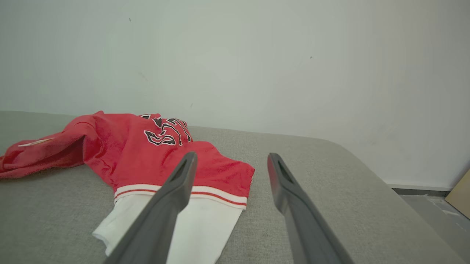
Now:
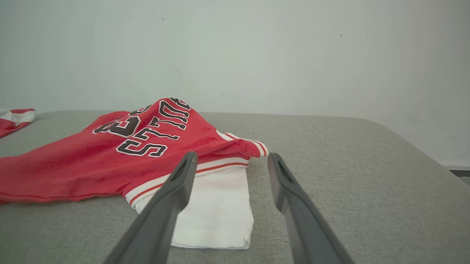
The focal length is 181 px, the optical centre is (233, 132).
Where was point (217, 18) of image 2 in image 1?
[189, 25]
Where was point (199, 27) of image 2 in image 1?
[170, 32]
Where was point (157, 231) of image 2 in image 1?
on the gripper
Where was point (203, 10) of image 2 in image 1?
[175, 15]
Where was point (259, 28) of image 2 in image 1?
[232, 40]
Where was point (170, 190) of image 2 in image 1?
on the gripper
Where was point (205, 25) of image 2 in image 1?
[176, 31]
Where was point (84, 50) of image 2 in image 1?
[38, 43]
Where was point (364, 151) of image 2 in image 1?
[325, 178]
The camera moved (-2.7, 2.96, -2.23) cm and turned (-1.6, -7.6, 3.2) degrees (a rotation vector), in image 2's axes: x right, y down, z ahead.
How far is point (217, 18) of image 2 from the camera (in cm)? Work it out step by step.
In image 1: (189, 25)
Lens distortion: small
Without the rotation = (189, 25) rotated by (1.6, 7.6, -3.2) degrees = (207, 23)
Shift in x = 207 − 217 = -10 px
Pixels from centre = 207 − 233 = -26 px
Depth = (focal length × move right − pixels from centre × move ahead) ÷ shift = (181 × (-2.7) − (-26) × (-2.23)) ÷ (-10) = (-488.7 − 57.98) ÷ (-10) = -546.68 ÷ (-10) = 54.7 cm
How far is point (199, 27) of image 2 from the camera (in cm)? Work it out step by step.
In image 1: (170, 32)
Lens distortion: small
Without the rotation = (170, 32) rotated by (1.6, 7.6, -3.2) degrees = (190, 32)
Shift in x = 190 − 199 = -9 px, too small to triangulate
Estimated depth ≈ 57.1 cm
